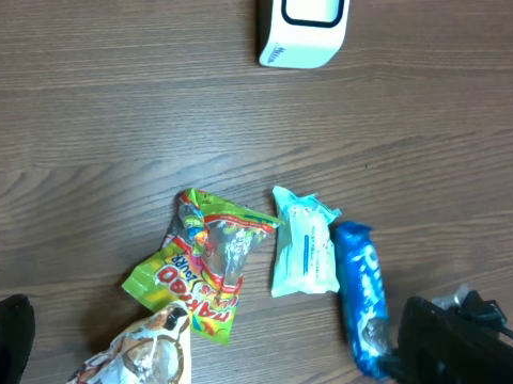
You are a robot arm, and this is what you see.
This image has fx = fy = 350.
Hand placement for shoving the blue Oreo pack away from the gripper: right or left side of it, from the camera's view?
Left.
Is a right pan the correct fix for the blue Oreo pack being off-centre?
Yes.
